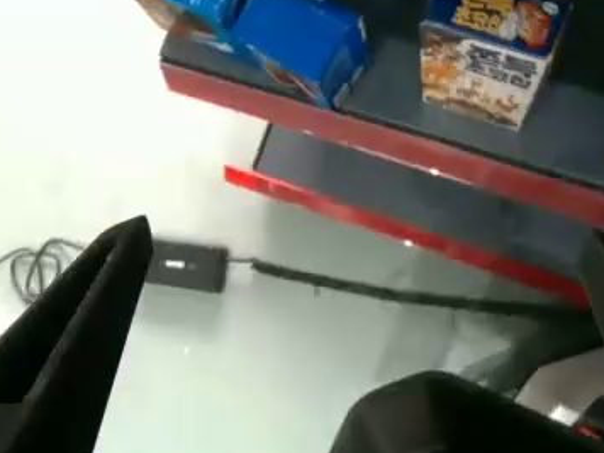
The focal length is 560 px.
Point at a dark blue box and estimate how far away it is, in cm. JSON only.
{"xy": [299, 31], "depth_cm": 52.7}
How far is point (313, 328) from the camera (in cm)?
119.9
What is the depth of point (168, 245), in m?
1.248
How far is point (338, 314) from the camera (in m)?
1.186
